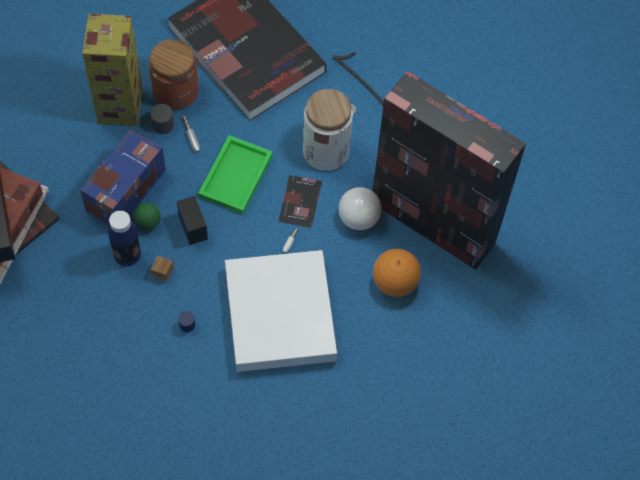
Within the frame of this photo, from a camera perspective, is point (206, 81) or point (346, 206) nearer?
point (346, 206)

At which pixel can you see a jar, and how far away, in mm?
(327, 129), 2153 mm

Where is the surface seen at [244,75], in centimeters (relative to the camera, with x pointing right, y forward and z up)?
(-12.4, 231.3, 27.0)

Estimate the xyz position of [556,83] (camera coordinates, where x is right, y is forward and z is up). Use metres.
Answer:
(0.395, 2.355, 0.261)

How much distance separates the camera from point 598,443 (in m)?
2.073

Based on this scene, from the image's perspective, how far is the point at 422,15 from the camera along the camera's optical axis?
94.88 inches

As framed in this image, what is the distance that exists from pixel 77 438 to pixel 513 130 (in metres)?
0.857

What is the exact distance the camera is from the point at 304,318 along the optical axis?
2116 mm

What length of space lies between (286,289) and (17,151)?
0.504 m

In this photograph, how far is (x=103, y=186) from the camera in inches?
85.03

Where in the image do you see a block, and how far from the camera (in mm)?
(192,220), 2168 mm

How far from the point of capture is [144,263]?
2.185m

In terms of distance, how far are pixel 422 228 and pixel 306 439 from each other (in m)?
0.383

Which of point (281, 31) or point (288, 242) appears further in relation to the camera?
point (281, 31)

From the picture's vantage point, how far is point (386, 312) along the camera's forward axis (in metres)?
2.159

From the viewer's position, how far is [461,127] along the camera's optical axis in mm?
1949

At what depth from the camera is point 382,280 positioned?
6.976ft

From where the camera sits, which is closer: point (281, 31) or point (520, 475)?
point (520, 475)

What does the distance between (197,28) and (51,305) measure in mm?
536
